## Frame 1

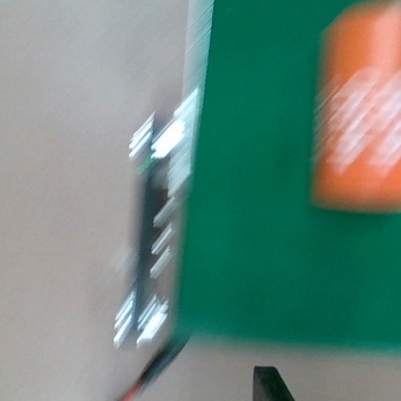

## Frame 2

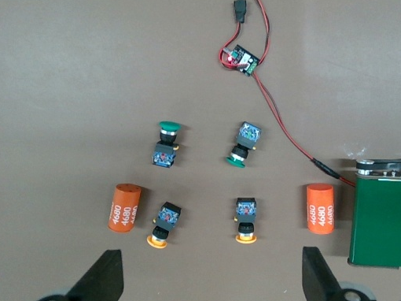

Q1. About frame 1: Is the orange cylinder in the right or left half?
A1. Right

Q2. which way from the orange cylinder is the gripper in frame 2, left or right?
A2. Right

